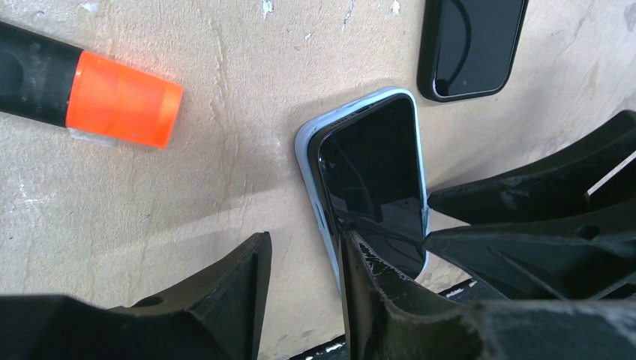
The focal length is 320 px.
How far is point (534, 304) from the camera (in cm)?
3.3
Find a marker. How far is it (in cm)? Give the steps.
Pixel: (67, 88)
Edge pixels: (70, 126), (93, 54)
Apparent span = √((93 − 70)² + (126 − 54)²) = 76 px
Real span ≈ 2.6 cm
Depth = focal length × real span ÷ apparent span = 320 × 2.6 ÷ 76 = 10.9 cm
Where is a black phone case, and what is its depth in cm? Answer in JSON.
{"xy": [431, 34], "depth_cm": 17.4}
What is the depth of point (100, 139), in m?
0.126
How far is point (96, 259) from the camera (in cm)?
14.2
